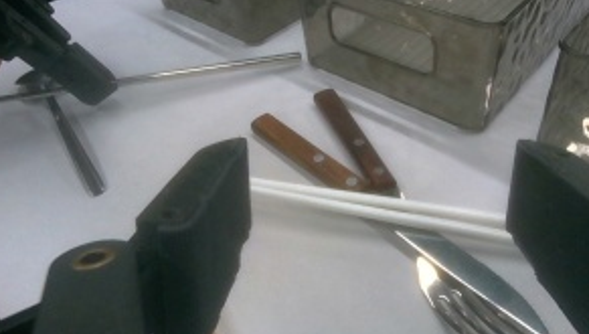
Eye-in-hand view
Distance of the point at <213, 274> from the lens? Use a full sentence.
From where the picture was taken, the point at <213, 274> is about 77 millimetres away.
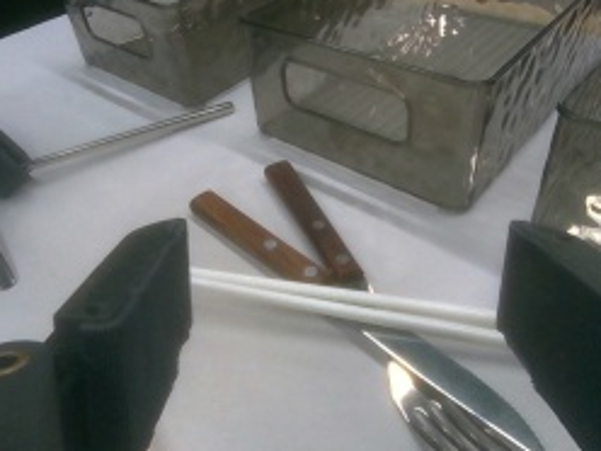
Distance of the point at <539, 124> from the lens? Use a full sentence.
From where the picture was taken, the point at <539, 124> is about 321 millimetres away.
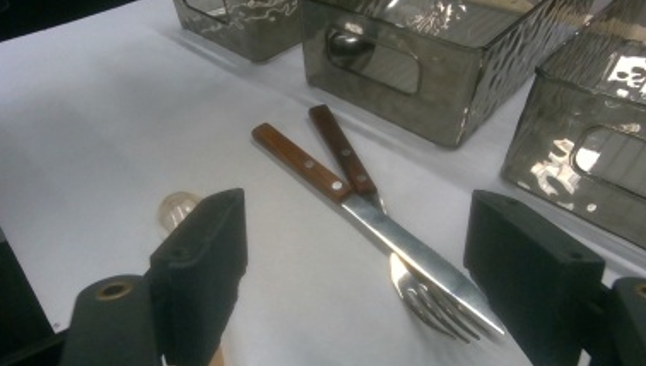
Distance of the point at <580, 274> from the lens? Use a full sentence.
From where the picture was taken, the point at <580, 274> is about 66 millimetres away.
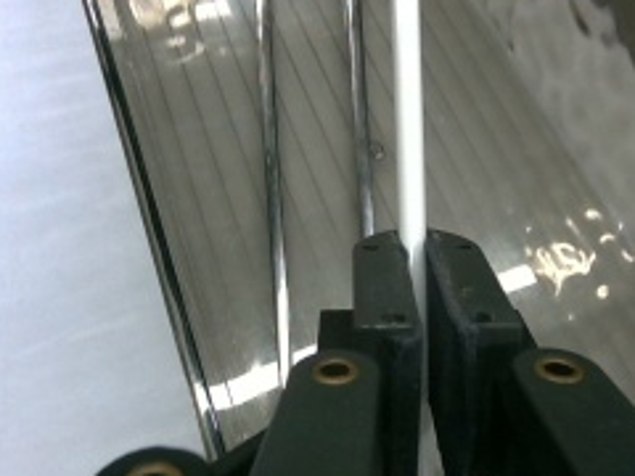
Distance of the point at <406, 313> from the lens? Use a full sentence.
From where the picture was taken, the point at <406, 313> is about 79 millimetres away.
